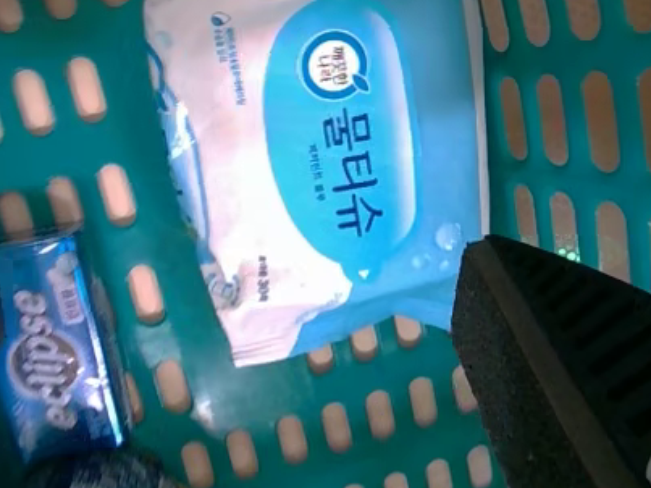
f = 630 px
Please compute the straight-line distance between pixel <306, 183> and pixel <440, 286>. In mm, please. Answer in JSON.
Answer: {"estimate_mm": 59}
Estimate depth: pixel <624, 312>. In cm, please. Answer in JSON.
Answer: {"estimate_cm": 9.6}
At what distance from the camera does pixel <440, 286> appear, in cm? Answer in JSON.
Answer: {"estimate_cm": 21.3}
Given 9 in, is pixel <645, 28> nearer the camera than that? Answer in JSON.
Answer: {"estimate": true}
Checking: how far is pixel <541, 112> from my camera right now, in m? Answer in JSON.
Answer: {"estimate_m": 0.182}
